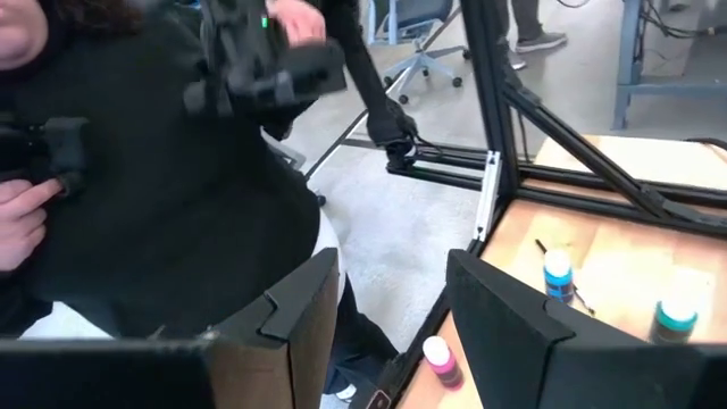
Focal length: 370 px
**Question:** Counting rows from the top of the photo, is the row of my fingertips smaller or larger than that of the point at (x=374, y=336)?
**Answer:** Smaller.

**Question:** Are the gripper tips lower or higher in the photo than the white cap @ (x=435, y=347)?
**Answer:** Higher.

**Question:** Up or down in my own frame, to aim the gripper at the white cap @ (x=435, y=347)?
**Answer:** Down.

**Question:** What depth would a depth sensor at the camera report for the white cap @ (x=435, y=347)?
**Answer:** 0.435m.

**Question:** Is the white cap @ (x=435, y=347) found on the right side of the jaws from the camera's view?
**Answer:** Yes.

